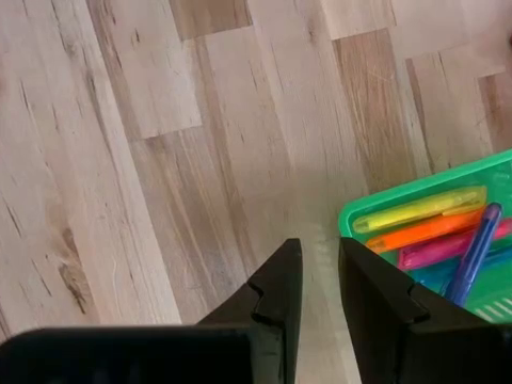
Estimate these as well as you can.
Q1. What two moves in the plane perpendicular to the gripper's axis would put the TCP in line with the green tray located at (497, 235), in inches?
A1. 4.8 in to the right, then 1.9 in down

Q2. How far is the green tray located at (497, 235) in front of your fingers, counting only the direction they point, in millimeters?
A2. Approx. 102 mm

